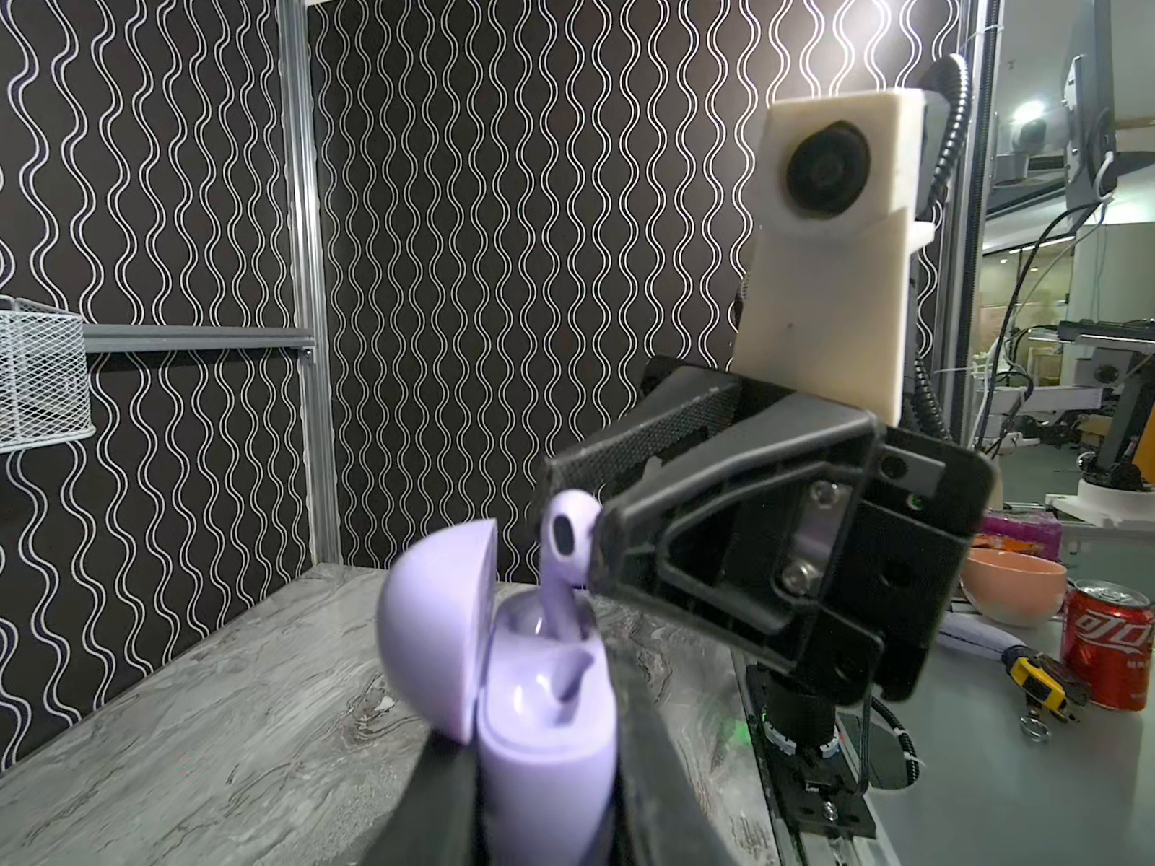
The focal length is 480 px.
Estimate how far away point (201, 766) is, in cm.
47.0
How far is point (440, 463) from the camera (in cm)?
89.3
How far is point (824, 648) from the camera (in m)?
0.126
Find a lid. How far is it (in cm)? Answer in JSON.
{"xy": [1102, 590], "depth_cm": 54.4}
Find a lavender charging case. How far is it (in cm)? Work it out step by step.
Position in the image: (505, 680)
Opposite edges: (399, 694), (607, 675)
Apparent size = √((607 - 399)² + (694 - 675)²) = 209 px
Actual size ≈ 3.2 cm
Depth = focal length · actual size / apparent size = 480 · 3.2 / 209 = 7.3 cm
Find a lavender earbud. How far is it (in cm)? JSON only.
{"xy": [573, 509], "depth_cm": 9.1}
